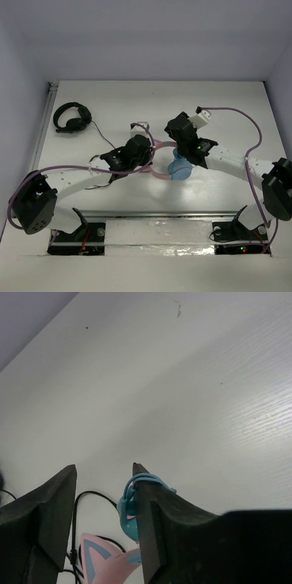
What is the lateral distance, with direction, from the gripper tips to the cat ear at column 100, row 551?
Left 0.005 metres.
